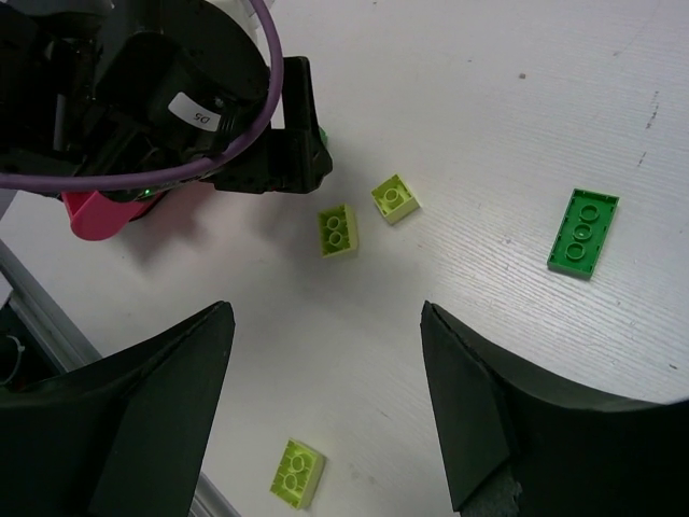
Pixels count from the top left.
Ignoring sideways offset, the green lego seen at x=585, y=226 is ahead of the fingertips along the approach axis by one hundred forty-four millimetres.
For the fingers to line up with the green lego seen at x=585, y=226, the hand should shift one hundred eighty-nine millimetres right.
